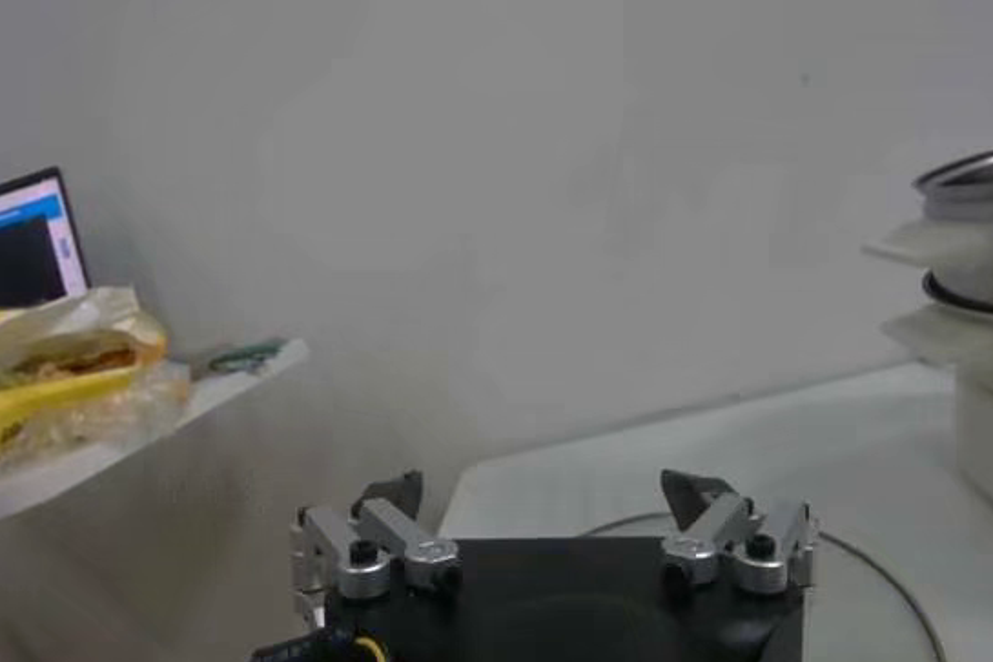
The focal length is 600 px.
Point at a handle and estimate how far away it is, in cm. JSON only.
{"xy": [950, 341], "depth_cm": 35.3}
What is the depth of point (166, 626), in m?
0.866
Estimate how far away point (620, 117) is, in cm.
64.2
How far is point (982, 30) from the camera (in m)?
0.582
